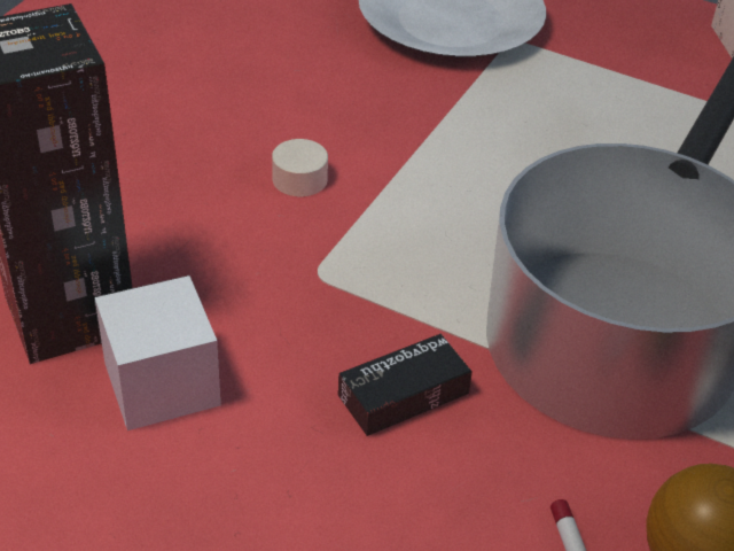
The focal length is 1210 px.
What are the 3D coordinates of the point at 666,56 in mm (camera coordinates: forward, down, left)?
(1034, -188, -258)

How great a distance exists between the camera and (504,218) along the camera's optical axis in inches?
28.27

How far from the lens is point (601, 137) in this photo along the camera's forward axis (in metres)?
0.94

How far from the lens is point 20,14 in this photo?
0.66m

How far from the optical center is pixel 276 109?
37.44 inches

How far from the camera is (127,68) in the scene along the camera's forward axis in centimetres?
98.3

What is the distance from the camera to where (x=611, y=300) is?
2.634ft

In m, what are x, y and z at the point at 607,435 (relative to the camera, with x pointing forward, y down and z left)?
(0.721, 0.096, -0.144)

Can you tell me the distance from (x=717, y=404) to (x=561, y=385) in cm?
10.2

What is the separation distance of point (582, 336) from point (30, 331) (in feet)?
1.07

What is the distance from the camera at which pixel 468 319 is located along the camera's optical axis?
0.79m

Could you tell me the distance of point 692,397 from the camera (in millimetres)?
703

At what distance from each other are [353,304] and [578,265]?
0.521 feet

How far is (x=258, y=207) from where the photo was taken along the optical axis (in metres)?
0.86

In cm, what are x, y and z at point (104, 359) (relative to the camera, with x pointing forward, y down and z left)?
(74.4, 5.1, 16.0)
